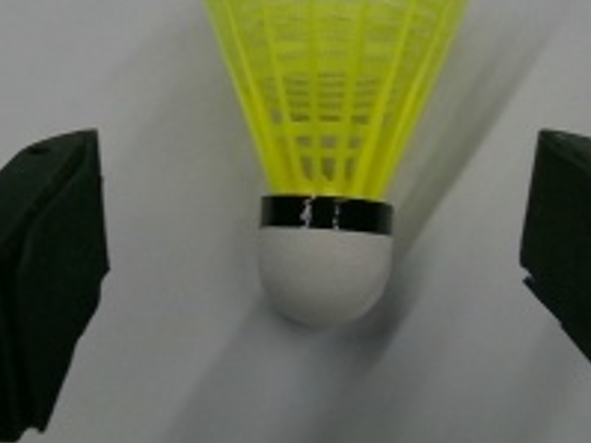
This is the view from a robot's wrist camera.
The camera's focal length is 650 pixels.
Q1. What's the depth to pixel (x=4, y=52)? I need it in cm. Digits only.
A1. 16.8

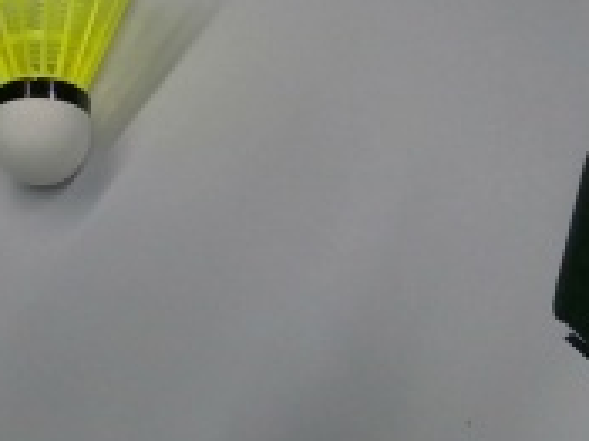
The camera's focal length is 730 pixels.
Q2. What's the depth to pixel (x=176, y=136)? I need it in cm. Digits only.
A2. 20.5

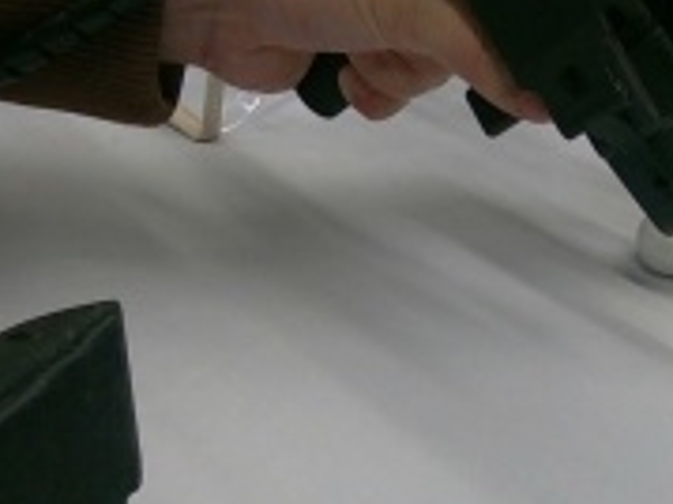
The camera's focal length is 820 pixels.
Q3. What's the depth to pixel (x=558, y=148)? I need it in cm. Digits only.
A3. 39.5

